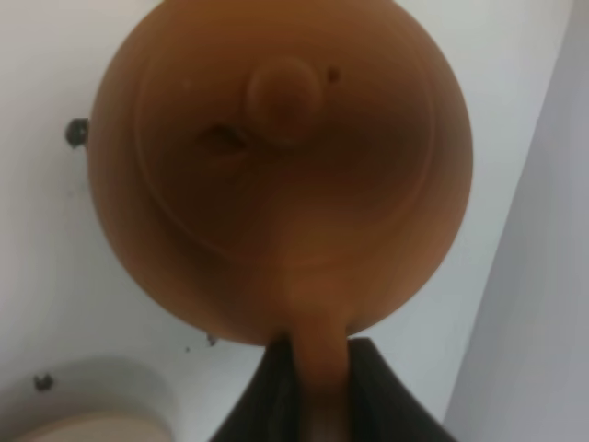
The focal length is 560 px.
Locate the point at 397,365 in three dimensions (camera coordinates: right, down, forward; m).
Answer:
(0.067, 0.095, 0.375)

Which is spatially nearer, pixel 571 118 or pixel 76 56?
pixel 76 56

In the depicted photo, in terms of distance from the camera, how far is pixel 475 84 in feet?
1.09

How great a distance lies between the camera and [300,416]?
0.10 meters

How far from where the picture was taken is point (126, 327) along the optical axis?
8.29 inches

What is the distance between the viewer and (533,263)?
17.70 inches

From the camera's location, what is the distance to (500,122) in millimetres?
369

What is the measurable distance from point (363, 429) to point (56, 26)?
139mm

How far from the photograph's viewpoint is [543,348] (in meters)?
0.45

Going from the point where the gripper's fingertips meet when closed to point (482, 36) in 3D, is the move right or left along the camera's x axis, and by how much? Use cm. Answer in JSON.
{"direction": "right", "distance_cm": 10.4}

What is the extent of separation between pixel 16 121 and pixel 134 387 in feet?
0.37

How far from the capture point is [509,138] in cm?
38.4

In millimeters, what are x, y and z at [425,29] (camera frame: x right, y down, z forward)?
(64, -96, 281)

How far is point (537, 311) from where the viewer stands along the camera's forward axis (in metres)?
0.45

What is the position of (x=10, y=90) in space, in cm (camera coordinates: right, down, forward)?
(-8.0, -3.7, 15.9)

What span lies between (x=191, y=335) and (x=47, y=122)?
0.11 m

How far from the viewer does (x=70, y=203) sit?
0.593 feet

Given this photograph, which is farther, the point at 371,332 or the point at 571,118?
the point at 571,118

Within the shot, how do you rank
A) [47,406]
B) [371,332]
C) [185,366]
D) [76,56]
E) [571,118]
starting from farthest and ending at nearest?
[571,118]
[371,332]
[185,366]
[47,406]
[76,56]

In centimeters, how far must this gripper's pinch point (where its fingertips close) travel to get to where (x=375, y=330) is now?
22.9

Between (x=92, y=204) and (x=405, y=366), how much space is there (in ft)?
0.87

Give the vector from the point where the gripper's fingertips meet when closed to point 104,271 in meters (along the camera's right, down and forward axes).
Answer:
(-0.069, -0.013, 0.077)

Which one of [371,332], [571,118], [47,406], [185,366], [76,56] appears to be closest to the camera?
[76,56]

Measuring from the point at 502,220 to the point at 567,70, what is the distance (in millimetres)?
118

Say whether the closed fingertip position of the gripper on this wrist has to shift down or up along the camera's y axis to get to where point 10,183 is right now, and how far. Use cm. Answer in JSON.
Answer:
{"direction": "up", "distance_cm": 4.1}

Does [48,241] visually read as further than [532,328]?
No

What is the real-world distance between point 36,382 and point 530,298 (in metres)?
0.38
